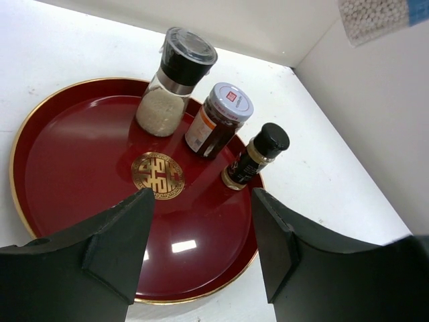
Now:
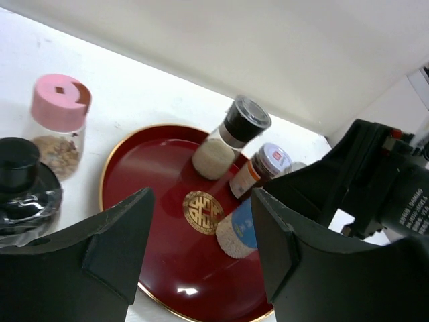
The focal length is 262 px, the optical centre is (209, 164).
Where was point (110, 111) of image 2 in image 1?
[19, 72]
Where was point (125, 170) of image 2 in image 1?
[50, 144]
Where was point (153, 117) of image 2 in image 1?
[80, 73]
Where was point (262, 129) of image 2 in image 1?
[207, 65]
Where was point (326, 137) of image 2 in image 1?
[292, 67]
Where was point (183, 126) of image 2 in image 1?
[118, 78]
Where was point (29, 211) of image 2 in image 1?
out of view
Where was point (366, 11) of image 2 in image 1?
out of view
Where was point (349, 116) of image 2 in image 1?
[314, 42]
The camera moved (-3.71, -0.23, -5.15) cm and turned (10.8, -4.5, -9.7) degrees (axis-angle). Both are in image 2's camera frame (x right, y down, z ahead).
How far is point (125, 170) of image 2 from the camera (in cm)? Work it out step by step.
Match in image 1: (50, 144)
Lens distortion: small
Corrected for the turn = (50, 144) rotated by (-10.8, 4.5, 9.7) degrees = (79, 169)
Shift in x = 79 - 125 = -46 px
Pixels from centre = 79 - 209 = -130 px
Depth = (focal length * move right - pixels from centre * move ahead) / shift = (262 * (-3.71) - (-130) * (-5.15)) / (-46) = (-972.02 - 669.5) / (-46) = -1641.52 / (-46) = 35.7 cm
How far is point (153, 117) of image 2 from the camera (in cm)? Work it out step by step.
Match in image 1: (80, 73)
Lens distortion: small
Corrected for the turn = (80, 73) rotated by (-10.8, 4.5, 9.7) degrees = (122, 111)
Shift in x = 122 - 153 = -31 px
Pixels from centre = 122 - 209 = -87 px
Depth = (focal length * move right - pixels from centre * move ahead) / shift = (262 * (-3.71) - (-87) * (-5.15)) / (-31) = (-972.02 - 448.05) / (-31) = -1420.07 / (-31) = 45.8 cm
